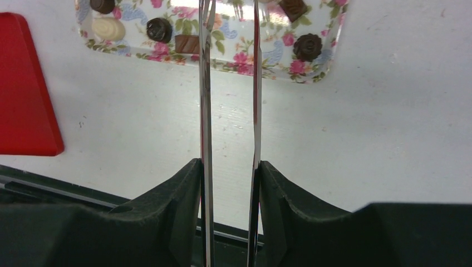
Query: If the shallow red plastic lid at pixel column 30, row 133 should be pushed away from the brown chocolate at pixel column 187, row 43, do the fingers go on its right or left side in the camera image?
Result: right
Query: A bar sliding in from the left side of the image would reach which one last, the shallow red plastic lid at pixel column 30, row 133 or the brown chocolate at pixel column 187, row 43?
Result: the brown chocolate
